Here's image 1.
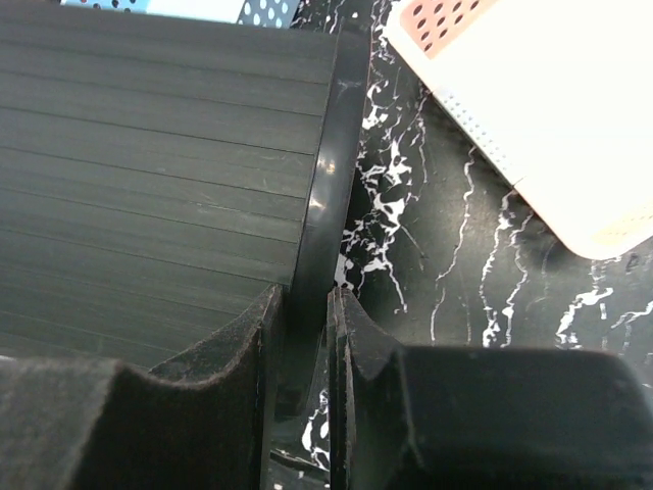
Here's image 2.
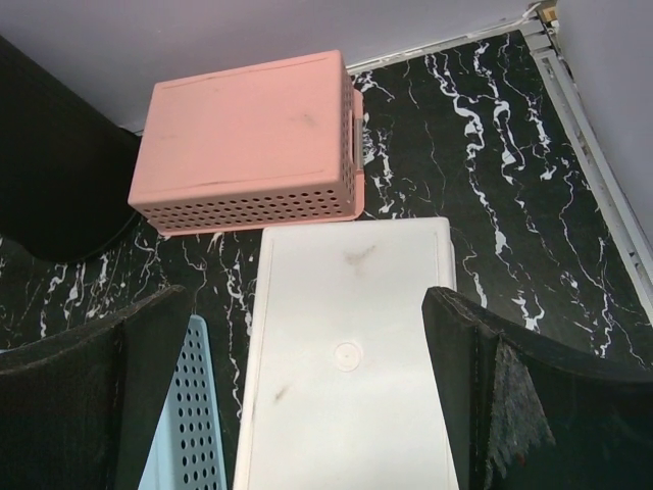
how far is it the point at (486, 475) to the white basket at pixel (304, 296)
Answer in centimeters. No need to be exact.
approx. 30 cm
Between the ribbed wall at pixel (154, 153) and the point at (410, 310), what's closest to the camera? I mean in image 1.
the ribbed wall at pixel (154, 153)
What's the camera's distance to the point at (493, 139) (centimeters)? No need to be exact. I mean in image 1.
approx. 24 cm
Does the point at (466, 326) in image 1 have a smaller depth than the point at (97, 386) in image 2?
no
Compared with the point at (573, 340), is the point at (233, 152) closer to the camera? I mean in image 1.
yes
